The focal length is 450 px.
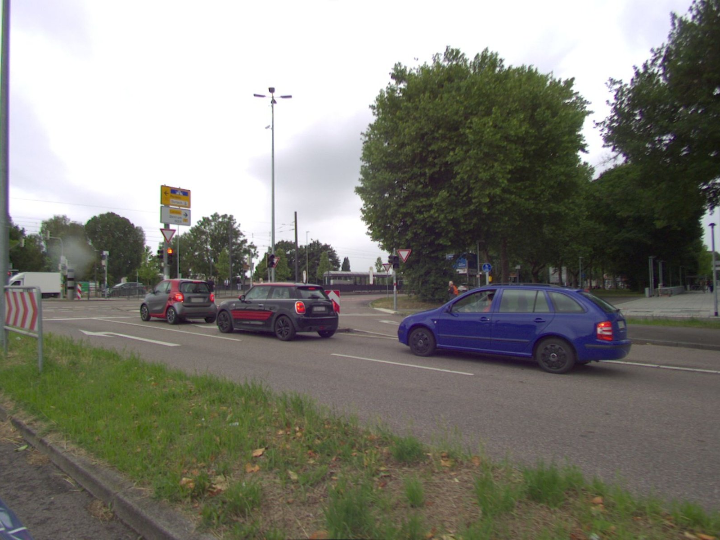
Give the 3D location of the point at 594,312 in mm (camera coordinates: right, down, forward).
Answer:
(3623, 644, 7162)

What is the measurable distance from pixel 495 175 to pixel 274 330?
2210cm

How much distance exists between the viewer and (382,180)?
28.7 meters

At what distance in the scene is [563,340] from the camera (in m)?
7.29

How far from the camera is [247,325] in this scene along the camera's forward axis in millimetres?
11860

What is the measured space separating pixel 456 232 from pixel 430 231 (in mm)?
1710

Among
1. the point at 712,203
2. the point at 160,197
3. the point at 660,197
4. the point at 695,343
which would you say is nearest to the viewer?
the point at 695,343

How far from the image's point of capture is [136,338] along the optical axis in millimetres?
10670

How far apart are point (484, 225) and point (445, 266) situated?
3.63 m

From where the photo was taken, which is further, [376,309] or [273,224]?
[273,224]

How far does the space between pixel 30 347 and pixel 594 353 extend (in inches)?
361

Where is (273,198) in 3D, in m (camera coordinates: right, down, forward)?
(-5.98, -4.80, 30.79)

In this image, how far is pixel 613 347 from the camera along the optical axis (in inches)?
275

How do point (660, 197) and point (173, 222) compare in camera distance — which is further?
point (173, 222)

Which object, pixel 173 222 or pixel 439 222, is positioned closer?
pixel 173 222

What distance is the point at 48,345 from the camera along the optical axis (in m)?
7.43

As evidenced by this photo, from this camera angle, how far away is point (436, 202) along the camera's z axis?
1076 inches

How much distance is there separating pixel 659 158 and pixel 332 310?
10463 mm

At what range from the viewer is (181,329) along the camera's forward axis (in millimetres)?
13279

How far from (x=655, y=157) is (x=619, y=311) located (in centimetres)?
894

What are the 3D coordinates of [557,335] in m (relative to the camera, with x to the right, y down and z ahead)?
(3.24, 1.05, 7.59)

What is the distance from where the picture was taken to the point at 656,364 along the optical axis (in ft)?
28.1

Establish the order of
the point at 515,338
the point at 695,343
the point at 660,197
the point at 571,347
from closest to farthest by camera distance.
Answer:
the point at 571,347 → the point at 515,338 → the point at 695,343 → the point at 660,197
